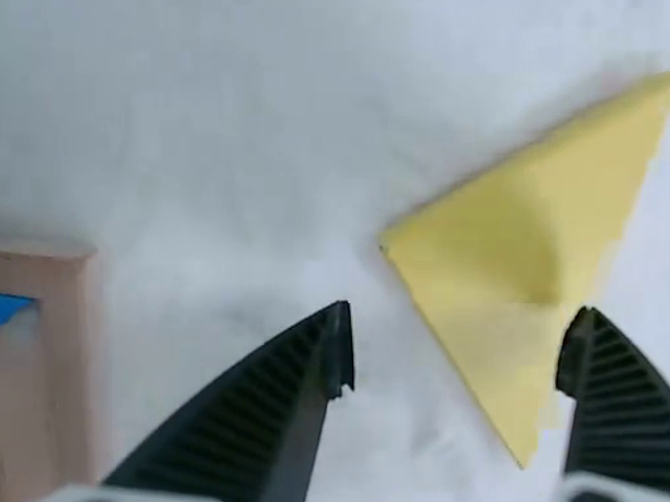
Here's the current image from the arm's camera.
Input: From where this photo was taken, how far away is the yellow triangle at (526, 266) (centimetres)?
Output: About 15.0 cm
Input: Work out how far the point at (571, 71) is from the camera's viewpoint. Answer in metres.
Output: About 0.131 m
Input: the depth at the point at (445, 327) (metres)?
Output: About 0.156 m
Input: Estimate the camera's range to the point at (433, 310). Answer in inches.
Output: About 6.1 in
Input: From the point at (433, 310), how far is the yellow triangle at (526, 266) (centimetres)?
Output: About 2.6 cm
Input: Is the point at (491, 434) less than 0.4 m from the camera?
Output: Yep
